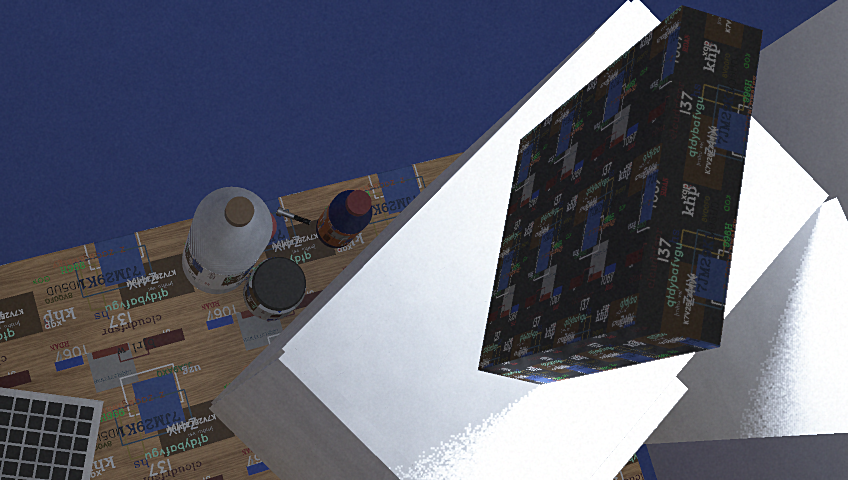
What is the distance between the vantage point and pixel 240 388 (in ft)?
3.742

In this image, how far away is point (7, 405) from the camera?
1.438m

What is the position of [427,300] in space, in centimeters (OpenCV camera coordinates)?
(0.3, 4.6, 89.8)

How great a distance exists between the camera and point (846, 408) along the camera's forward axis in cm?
107.6

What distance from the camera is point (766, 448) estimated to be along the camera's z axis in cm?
188.4

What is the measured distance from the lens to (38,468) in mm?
1434

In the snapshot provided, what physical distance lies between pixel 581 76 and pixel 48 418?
833 millimetres

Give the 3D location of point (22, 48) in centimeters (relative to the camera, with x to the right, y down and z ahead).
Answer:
(-72.4, -34.5, 215.0)

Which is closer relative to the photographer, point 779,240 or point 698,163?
point 698,163

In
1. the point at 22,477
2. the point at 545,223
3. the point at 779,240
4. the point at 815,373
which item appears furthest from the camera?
the point at 22,477

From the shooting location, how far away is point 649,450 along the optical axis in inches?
90.32

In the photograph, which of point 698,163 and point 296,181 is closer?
point 698,163

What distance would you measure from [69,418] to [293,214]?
1.253ft

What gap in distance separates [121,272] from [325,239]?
26.4 centimetres

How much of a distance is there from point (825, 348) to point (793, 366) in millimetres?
63

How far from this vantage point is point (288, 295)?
146.8 centimetres

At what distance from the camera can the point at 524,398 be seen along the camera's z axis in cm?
90.2
